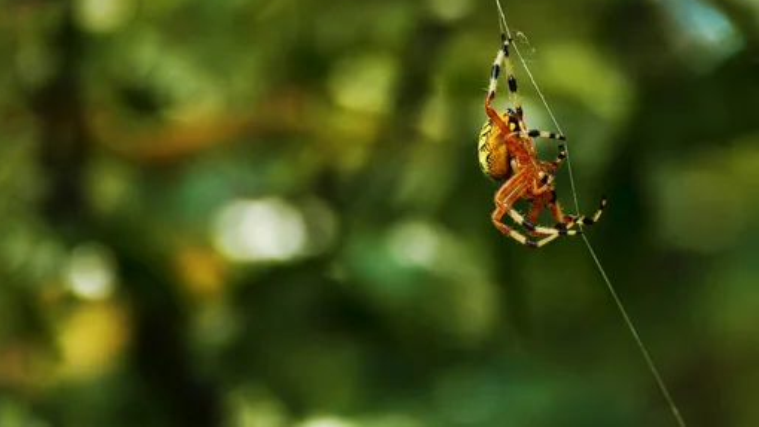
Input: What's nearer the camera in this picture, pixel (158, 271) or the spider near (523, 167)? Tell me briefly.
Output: The spider near (523, 167), I think.
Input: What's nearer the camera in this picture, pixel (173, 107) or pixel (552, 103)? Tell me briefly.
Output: Pixel (552, 103), I think.
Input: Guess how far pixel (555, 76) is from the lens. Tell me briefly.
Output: The camera is 8.4 inches from pixel (555, 76).
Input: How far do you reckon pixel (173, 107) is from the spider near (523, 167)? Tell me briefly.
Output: About 3.5 inches apart.
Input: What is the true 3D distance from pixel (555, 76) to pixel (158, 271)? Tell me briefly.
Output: 3.5 inches
